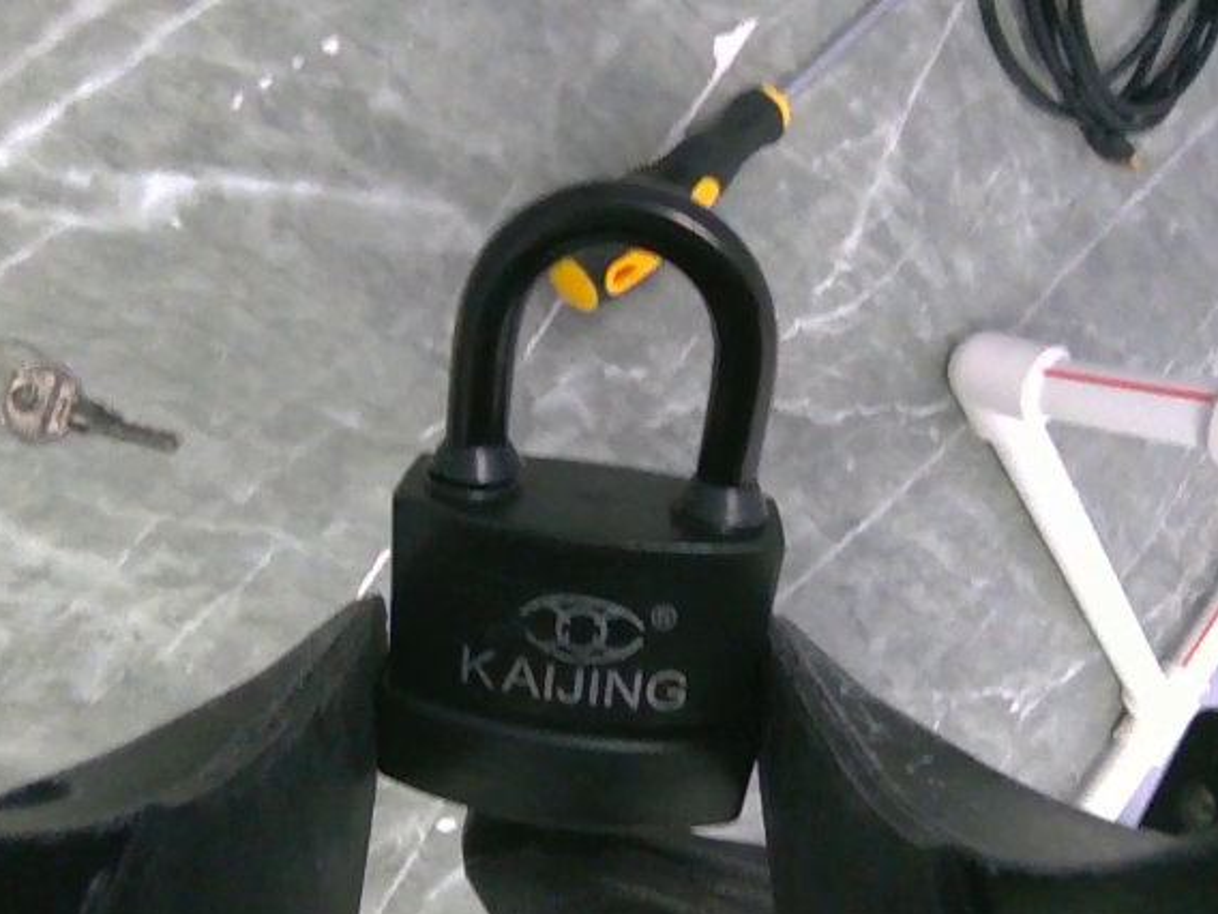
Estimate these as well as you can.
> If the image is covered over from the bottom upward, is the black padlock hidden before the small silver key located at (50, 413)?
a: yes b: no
a
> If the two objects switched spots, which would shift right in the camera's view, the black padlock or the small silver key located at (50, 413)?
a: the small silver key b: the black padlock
a
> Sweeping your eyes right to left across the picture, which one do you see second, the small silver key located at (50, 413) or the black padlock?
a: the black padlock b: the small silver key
b
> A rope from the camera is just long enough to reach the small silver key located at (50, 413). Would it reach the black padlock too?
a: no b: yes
b
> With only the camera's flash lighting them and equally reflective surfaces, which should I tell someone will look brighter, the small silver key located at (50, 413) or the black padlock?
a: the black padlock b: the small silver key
a
